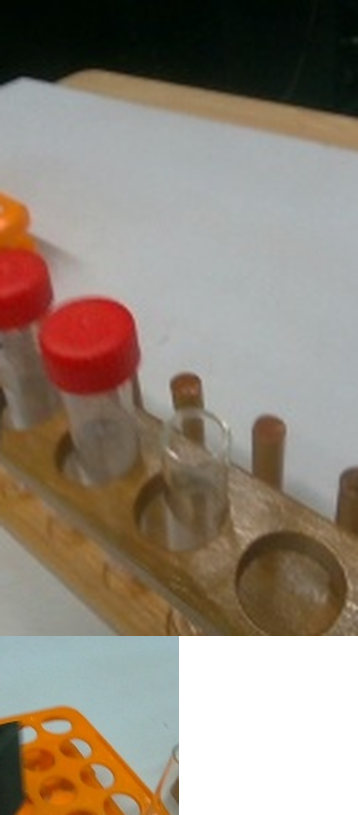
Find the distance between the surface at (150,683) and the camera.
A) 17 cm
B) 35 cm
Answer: B
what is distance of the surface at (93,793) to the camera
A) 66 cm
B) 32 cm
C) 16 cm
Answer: C
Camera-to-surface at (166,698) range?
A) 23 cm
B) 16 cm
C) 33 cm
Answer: C
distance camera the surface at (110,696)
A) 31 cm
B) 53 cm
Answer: A
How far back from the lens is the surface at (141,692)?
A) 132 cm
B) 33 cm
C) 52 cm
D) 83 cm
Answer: B
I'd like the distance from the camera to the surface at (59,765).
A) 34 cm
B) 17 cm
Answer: B
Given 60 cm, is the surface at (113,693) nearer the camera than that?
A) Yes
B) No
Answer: A
